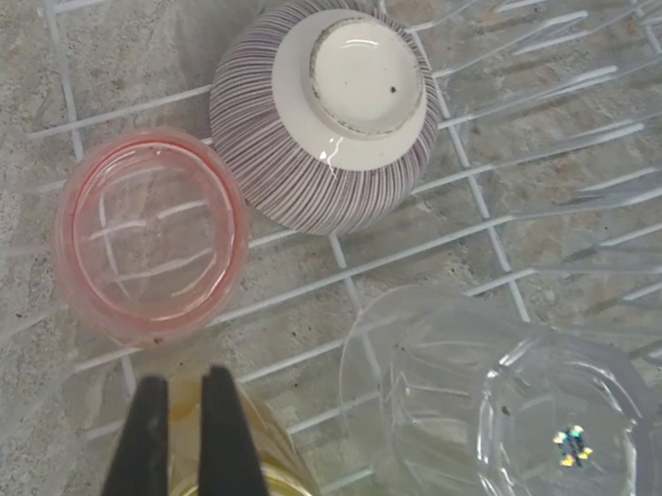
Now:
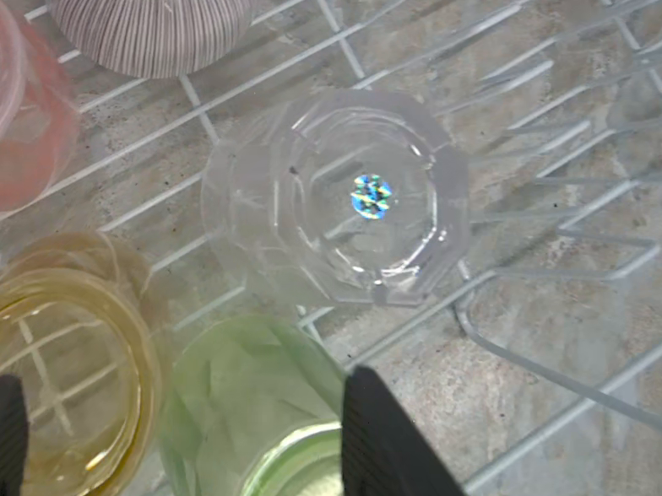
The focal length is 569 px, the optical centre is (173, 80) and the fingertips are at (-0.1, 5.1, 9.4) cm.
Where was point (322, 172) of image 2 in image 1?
[521, 409]
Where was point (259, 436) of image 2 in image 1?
out of view
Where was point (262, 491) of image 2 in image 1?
out of view
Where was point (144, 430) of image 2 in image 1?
out of view
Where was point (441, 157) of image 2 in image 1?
[645, 423]
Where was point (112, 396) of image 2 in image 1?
out of view
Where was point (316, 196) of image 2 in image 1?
[515, 434]
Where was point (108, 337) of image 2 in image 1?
out of view
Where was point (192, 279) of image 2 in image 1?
[309, 442]
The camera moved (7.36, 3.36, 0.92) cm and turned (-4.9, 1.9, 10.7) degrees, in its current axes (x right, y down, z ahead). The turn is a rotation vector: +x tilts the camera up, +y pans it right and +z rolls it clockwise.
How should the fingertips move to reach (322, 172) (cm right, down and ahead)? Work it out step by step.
Match in image 1: (521, 409)
Lens distortion: small
Without the rotation = (521, 409) rotated by (4.9, -1.9, -10.7) degrees = (530, 278)
Shift in x = 530 - 322 = 208 px
Pixels from centre = 530 - 173 = 357 px
Depth = (focal length * move right - pixels from centre * move ahead) / shift = (569 * 7.36 - 357 * 0.92) / 208 = (4187.84 - 328.44) / 208 = 3859.4 / 208 = 18.6 cm
Right of the camera: about 4.9 cm
Down from the camera: about 2.8 cm
Offset = (right, down, depth) - fingertips = (4.9, 2.8, 18.6) - (-0.1, 5.1, 9.4) = (5.0, -2.3, 9.2) cm
Would the fingertips close on that exact spot? no
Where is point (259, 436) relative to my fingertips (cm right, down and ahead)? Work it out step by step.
Match in image 1: out of view, so can't triangulate
Depth by eye: about 17.0 cm
Right of the camera: about 2.6 cm
Down from the camera: about 10.0 cm
Offset = (right, down, depth) - fingertips = (2.6, 10.0, 17.0) - (-0.1, 5.1, 9.4) = (2.7, 4.9, 7.6) cm
Would the fingertips close on that exact spot? no
